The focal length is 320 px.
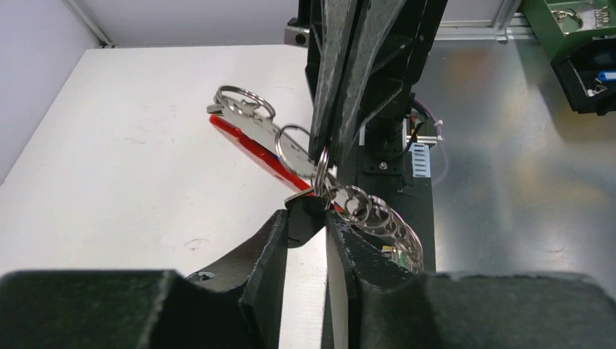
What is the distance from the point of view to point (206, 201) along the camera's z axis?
0.576m

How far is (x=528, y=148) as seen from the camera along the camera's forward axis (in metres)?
0.555

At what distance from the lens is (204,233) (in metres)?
0.548

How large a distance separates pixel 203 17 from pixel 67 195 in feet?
1.656

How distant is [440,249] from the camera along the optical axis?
49.2 cm

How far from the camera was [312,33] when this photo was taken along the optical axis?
0.156m

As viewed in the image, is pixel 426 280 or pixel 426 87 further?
pixel 426 87

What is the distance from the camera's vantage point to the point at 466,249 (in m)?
0.489

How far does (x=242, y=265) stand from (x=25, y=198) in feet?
2.568

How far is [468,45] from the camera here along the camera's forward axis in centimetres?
68.4

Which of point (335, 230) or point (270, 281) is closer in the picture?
point (270, 281)

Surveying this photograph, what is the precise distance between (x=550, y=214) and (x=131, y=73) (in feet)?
3.022

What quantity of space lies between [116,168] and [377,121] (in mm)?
524

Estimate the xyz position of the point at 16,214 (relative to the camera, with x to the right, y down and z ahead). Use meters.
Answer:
(-0.582, 0.072, 0.612)

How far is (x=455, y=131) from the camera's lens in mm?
589

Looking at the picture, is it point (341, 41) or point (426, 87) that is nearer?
point (341, 41)

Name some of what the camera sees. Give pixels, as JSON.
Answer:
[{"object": "keyring", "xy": [250, 145]}]

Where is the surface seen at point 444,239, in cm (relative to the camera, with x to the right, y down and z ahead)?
(21.1, 9.8, 49.9)
